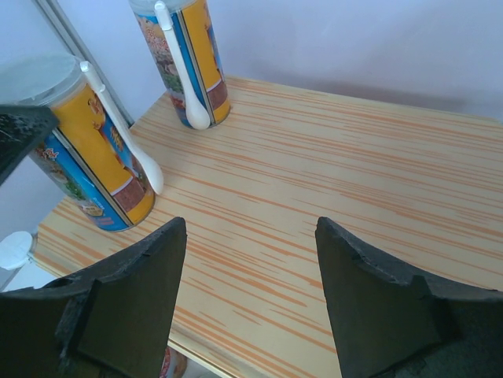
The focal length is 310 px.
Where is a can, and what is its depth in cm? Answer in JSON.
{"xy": [84, 157], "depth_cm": 21.6}
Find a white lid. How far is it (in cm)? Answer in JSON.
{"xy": [16, 246], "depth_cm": 28.4}
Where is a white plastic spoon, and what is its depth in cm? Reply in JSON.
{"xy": [151, 167], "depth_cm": 27.1}
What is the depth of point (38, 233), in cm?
29.3
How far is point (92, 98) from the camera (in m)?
0.205
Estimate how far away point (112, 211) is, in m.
0.263
